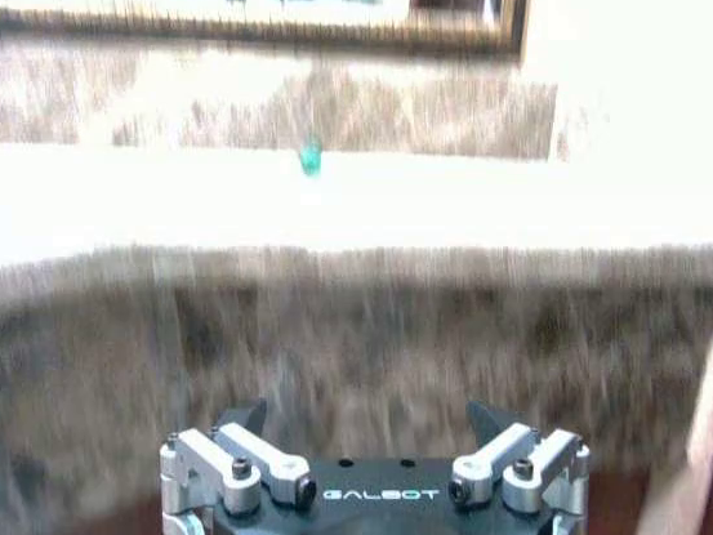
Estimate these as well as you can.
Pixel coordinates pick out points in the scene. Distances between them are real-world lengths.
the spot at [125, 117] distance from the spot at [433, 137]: 47cm.
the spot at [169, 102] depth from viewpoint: 62cm.
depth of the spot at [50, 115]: 61cm.
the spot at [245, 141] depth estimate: 64cm.
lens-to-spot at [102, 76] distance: 60cm.
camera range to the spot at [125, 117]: 62cm.
